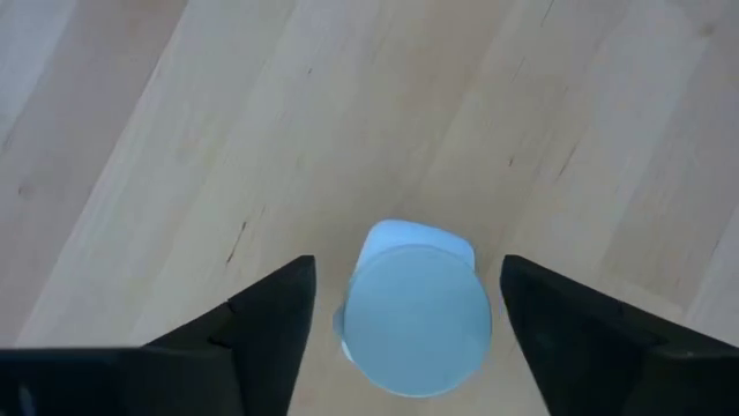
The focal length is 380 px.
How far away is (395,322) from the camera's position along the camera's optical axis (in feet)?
0.310

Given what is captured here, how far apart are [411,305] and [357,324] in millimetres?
14

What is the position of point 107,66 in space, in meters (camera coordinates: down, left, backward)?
(-0.071, 0.129, -0.180)

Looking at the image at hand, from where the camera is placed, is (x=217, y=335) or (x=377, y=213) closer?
(x=217, y=335)

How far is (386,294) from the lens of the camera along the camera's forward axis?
95 mm

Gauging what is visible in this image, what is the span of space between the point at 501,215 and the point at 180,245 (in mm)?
155

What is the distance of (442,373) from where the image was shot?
0.094 metres

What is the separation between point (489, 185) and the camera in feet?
0.586

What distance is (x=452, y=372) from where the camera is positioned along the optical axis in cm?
9.4

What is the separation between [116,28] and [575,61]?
224mm

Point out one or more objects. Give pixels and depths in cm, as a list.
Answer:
- white medicine bottle [417, 318]: 9.4 cm

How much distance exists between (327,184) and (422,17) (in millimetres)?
93

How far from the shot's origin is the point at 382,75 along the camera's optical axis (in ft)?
0.590

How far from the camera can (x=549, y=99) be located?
17.9 cm

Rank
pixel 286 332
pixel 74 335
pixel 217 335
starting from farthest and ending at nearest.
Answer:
pixel 74 335
pixel 286 332
pixel 217 335

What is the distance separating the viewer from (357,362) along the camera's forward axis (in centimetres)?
9.4

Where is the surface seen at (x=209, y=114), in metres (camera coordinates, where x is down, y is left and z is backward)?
(-0.047, 0.079, -0.180)

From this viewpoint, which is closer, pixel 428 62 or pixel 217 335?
pixel 217 335
